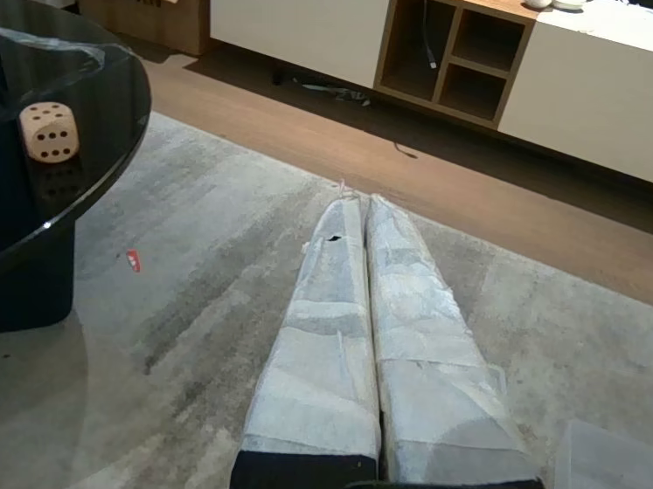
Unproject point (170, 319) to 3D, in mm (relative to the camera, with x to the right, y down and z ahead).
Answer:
(-287, 137, 1024)

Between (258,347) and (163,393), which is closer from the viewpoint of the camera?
(163,393)

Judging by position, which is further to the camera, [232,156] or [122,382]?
[232,156]

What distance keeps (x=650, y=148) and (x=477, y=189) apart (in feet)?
1.365

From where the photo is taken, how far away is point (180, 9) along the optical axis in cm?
181.9

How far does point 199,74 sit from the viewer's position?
1.827 m

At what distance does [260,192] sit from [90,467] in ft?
2.432

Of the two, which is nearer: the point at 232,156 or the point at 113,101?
the point at 113,101

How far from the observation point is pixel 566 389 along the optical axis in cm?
103.4

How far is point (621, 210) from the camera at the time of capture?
60.88 inches

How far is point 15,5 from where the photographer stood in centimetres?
90.3

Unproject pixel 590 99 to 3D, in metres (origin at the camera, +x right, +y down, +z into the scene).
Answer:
(0.638, -0.353, 1.401)

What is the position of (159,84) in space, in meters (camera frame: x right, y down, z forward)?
(-0.519, -0.493, 1.736)

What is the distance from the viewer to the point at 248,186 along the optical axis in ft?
4.512

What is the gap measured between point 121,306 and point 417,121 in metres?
1.104

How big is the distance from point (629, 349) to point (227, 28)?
1411mm

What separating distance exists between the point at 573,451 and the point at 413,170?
832 mm

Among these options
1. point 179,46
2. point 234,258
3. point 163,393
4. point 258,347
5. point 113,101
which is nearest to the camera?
point 113,101

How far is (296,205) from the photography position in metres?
1.338

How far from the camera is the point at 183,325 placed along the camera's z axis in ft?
3.341

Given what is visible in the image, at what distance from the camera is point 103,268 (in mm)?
1101

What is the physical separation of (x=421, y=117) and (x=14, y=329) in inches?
51.41

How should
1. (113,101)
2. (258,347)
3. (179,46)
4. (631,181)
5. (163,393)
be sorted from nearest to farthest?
(113,101)
(163,393)
(258,347)
(631,181)
(179,46)
